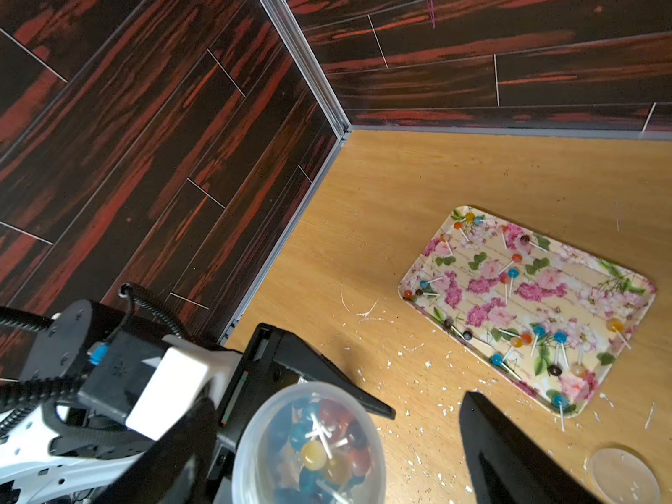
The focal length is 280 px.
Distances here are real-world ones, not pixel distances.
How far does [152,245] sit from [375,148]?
58.7 centimetres

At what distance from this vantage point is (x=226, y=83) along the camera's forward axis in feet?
2.060

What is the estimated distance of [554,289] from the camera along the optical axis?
0.431 m

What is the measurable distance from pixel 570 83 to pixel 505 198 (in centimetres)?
19.7

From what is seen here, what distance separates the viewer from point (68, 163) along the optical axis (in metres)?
0.474

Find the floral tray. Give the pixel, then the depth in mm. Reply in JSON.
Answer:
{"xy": [641, 283], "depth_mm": 384}

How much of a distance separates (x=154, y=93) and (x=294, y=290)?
47.0cm

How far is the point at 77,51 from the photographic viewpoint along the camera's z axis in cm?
44.8

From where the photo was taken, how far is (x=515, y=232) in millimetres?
492

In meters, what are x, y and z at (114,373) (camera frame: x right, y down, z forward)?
(-0.094, 0.048, 0.119)

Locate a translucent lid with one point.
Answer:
[308, 444]

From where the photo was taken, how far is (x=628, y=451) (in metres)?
0.331

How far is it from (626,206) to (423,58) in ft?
1.412

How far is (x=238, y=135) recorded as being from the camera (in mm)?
679

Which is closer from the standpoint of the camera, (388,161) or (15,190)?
(15,190)

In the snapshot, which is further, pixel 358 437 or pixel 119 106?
pixel 119 106

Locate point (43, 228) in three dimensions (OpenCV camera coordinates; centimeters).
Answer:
(-49.6, -3.7, 47.3)

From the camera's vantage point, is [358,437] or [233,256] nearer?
[358,437]

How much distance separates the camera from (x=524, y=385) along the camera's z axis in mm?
399
